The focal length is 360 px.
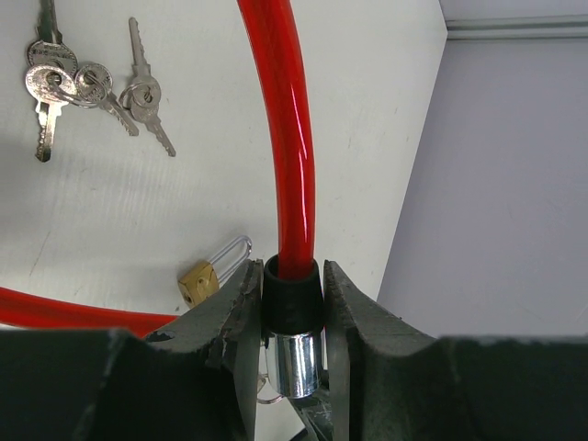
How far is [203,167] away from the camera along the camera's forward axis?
25.2 centimetres

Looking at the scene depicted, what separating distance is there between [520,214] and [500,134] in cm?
14.8

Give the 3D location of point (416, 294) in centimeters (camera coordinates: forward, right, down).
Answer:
(69.3, 23.6, 13.6)

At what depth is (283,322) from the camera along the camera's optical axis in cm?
11.7

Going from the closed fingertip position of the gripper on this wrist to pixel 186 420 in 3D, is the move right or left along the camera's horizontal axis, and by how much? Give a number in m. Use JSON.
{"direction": "left", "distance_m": 0.017}

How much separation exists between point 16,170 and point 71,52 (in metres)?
0.06

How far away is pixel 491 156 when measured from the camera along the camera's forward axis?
25.38 inches

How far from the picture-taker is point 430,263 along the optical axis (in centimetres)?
68.4

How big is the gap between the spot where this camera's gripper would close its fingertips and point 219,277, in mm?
159

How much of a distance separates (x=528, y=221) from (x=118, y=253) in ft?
2.11

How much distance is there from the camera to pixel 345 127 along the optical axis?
0.41m

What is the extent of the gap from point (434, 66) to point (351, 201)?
1.124ft

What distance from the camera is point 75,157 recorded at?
7.09 inches

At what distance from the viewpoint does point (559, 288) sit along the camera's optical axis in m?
0.58

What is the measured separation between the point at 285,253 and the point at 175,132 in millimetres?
149

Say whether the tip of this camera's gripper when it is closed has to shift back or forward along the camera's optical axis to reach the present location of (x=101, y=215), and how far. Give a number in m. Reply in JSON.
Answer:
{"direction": "forward", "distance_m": 0.050}

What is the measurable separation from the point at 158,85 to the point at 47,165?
0.07m

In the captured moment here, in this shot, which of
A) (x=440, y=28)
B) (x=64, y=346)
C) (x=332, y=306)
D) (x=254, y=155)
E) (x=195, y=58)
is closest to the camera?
(x=64, y=346)

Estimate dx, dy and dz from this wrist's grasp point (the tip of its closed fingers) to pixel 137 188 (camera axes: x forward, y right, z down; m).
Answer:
(0.064, -0.093, -0.039)

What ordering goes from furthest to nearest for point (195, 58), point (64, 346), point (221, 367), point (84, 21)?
point (195, 58)
point (84, 21)
point (221, 367)
point (64, 346)

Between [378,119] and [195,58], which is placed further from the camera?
[378,119]

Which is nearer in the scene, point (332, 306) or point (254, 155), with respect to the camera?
point (332, 306)

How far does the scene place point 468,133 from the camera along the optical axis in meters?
0.67

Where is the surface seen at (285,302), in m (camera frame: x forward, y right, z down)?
(0.115, -0.003, 0.025)

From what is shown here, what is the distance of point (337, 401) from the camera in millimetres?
87

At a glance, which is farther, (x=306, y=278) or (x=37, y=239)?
(x=37, y=239)

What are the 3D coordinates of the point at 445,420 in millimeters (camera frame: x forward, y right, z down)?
(32, 14, 18)
